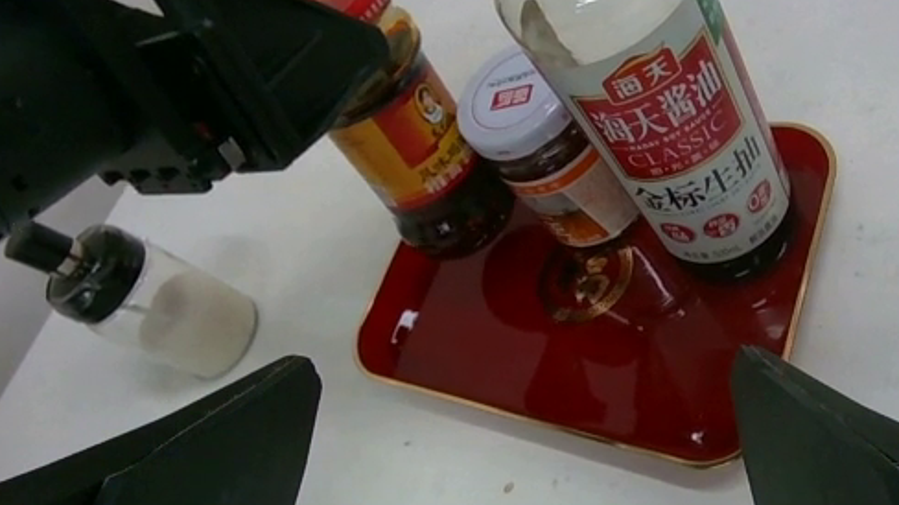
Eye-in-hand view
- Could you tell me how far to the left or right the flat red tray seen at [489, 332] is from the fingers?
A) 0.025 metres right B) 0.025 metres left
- B) 0.025 metres left
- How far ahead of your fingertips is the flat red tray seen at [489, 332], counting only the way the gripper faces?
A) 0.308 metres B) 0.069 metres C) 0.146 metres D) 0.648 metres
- C) 0.146 metres
